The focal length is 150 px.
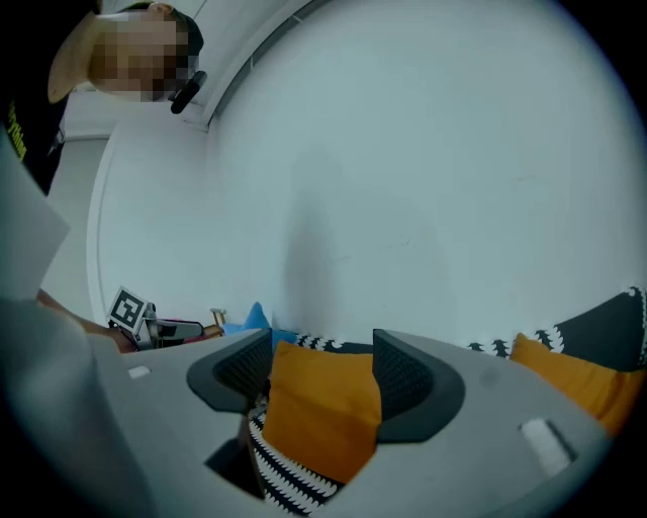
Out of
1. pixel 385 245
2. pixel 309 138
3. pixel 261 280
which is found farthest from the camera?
pixel 261 280

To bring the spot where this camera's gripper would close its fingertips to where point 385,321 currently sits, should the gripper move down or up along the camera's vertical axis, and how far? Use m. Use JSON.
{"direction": "down", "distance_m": 0.135}

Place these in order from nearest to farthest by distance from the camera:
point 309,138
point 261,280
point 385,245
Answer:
point 385,245 < point 309,138 < point 261,280

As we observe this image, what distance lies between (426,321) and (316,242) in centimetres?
40.5

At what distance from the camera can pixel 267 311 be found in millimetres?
767

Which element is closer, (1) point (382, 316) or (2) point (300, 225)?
(1) point (382, 316)

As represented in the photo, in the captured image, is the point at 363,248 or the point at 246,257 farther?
the point at 246,257

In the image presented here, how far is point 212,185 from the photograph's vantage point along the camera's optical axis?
3.480ft

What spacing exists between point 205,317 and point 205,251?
0.52m

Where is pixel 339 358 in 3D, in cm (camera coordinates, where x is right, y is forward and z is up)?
(4.2, 38.1, -28.9)

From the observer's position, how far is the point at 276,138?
23.28 inches

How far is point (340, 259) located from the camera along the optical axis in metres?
0.47

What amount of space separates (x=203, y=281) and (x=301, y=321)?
37.09 inches

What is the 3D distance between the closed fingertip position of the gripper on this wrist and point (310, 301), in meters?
0.48

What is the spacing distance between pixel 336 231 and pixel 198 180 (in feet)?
4.70

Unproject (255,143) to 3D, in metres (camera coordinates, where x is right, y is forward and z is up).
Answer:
(-0.385, 0.695, 0.629)

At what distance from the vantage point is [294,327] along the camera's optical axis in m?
0.65

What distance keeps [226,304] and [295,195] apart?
3.527ft

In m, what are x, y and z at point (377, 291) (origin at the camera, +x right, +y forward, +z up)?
(0.150, 0.412, -0.101)

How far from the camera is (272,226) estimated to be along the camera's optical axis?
25.80 inches

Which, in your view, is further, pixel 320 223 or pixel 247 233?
pixel 247 233

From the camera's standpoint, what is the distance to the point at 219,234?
3.456 feet

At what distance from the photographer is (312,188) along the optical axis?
0.50m

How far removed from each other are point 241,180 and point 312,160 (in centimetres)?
57.0

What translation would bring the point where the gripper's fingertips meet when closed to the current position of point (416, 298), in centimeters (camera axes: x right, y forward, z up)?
(24.2, 24.3, -5.7)

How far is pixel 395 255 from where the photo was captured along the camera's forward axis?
0.37 meters

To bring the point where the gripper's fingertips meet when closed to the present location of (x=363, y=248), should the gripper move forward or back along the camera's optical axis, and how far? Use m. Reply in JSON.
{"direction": "forward", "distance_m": 0.318}
